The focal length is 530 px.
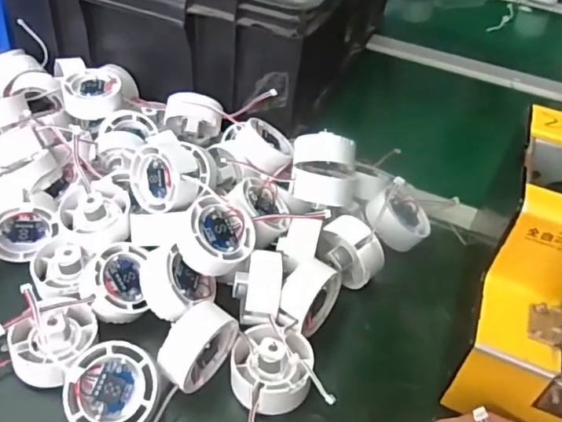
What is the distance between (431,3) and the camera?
1.00 m

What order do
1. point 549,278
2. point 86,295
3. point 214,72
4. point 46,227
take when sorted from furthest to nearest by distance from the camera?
point 214,72
point 46,227
point 86,295
point 549,278

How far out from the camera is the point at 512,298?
339 millimetres

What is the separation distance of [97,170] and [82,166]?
2.1 centimetres

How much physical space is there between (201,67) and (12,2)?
0.23 m

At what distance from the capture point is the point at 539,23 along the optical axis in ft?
3.23

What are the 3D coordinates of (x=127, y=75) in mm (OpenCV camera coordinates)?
(-163, -144, 546)

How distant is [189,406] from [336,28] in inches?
16.36

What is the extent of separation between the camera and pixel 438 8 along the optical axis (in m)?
1.02

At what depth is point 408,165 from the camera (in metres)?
0.81

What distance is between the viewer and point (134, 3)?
0.48m

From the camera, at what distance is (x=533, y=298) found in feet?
1.11

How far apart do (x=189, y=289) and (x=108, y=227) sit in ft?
0.28

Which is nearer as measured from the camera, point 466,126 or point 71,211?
point 71,211

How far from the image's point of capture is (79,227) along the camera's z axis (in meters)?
0.41

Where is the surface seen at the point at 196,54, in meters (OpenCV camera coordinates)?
(-0.082, -0.152, 0.498)

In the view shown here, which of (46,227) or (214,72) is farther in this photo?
(214,72)

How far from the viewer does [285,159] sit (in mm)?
470

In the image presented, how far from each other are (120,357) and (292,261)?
5.39 inches

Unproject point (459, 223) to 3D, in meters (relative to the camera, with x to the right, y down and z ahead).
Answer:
(0.168, 0.011, 0.500)

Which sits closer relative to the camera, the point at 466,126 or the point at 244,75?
the point at 244,75

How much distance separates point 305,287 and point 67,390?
0.533 feet

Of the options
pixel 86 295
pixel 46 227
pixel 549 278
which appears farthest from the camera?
pixel 46 227
